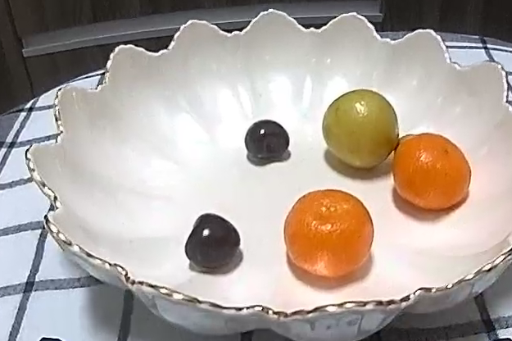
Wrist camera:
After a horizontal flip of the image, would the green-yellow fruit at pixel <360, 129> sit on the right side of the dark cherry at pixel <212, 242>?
no
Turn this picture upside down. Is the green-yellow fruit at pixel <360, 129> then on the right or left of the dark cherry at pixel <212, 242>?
left
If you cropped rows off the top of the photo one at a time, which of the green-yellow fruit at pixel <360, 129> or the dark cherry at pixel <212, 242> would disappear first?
the green-yellow fruit
